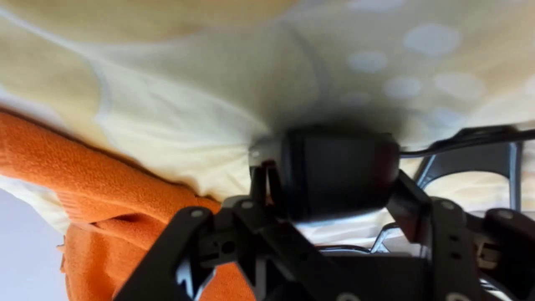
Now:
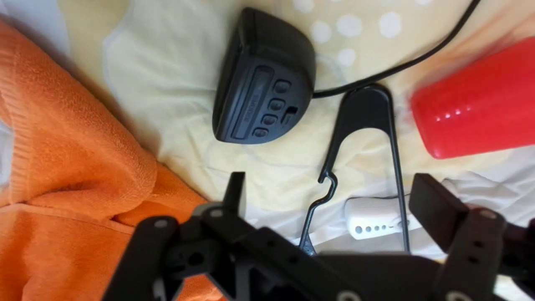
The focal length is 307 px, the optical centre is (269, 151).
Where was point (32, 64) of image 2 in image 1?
[31, 157]
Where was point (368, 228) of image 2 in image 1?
hidden
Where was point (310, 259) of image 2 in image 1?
on the gripper
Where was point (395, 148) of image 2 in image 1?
[514, 188]
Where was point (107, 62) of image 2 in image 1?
[110, 134]
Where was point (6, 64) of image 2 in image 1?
[5, 165]
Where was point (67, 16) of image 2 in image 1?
[41, 102]
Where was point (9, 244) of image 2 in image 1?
[91, 263]
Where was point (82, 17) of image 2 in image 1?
[58, 103]
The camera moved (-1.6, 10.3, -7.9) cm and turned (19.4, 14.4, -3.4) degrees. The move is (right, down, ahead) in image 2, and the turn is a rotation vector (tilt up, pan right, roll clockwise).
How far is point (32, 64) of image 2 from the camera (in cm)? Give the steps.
In image 1: (31, 157)
Lens distortion: small
Without the rotation = (31, 157) rotated by (-19.4, -14.4, 3.4) degrees = (-156, 262)
Shift in y = 262 - 64 = 198 px
Pixels from centre = 262 - 151 = 111 px
Depth = (focal length * move down - pixels from centre * move ahead) / shift = (307 * 10.3 - 111 * (-7.9)) / 198 = (3162.1 - (-876.9)) / 198 = 4039 / 198 = 20.4 cm
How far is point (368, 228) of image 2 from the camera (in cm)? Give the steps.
In image 1: hidden, so can't triangulate
Depth ≈ 37.1 cm
